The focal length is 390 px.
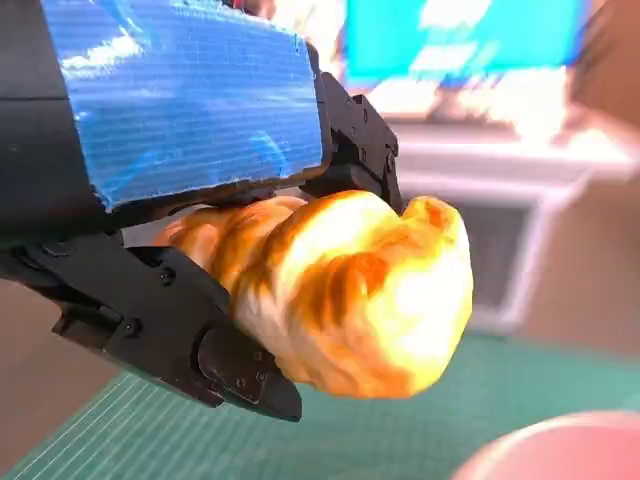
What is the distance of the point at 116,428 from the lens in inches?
10.29

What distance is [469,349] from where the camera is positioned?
342 mm

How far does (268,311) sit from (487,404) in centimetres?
25.1

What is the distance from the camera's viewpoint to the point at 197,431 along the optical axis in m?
0.26

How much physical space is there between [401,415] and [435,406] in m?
0.03

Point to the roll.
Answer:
(360,296)

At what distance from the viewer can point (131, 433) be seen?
258 mm

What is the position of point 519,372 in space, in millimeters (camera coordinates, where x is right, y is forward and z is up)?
(163, 316, -106)

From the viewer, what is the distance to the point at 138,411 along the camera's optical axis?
275mm

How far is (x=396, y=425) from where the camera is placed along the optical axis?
269mm

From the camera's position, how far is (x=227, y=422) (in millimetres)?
269

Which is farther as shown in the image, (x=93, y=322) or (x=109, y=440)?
(x=109, y=440)

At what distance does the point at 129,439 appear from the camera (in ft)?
0.83

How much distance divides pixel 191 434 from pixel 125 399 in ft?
0.21

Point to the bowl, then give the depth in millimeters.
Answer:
(560, 451), 151 millimeters

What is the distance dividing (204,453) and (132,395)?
0.261ft

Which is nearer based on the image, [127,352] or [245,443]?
[127,352]

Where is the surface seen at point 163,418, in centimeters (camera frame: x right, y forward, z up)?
(-10.8, 27.0, -12.2)

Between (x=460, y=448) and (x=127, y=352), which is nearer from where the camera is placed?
(x=127, y=352)
